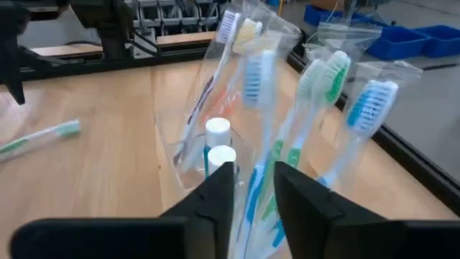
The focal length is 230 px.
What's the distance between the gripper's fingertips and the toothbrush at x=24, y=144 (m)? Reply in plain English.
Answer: Roughly 0.365 m.
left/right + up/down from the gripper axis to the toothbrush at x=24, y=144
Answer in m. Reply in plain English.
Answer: The gripper should go 0.299 m left and 0.074 m down.
